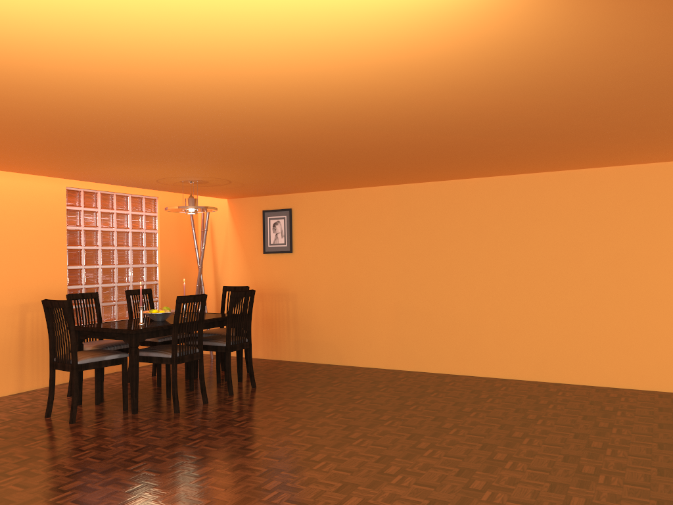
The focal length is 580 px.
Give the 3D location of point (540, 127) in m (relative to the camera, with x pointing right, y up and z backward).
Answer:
(1.09, 0.66, -3.11)

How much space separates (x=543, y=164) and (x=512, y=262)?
35.6 inches

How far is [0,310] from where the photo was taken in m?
4.60

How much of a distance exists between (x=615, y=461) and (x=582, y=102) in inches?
69.4

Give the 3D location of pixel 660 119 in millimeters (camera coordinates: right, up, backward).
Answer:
(1649, 677, -2964)

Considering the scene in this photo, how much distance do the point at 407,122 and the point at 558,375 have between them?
2.82 metres

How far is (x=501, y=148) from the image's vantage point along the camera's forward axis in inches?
146

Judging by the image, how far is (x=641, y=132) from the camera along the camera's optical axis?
10.7 feet

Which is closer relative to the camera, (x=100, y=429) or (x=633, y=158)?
(x=100, y=429)

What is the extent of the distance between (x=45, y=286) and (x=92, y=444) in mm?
2083

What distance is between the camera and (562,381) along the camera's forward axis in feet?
15.4

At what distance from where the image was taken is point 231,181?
4.95m

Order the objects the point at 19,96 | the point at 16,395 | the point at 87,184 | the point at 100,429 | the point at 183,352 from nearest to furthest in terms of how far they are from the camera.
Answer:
the point at 19,96, the point at 100,429, the point at 183,352, the point at 16,395, the point at 87,184

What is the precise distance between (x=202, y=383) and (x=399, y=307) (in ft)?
6.51

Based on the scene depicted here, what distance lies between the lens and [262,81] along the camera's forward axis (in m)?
2.22

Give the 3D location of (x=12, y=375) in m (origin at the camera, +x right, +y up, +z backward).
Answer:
(-2.59, -0.99, -4.67)

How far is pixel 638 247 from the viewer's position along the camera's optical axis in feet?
14.6

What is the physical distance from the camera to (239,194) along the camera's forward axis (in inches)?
234

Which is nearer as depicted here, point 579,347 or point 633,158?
point 633,158

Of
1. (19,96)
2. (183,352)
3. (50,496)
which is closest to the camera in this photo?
(19,96)

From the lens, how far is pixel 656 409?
3866mm

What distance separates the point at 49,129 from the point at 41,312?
2.49 m
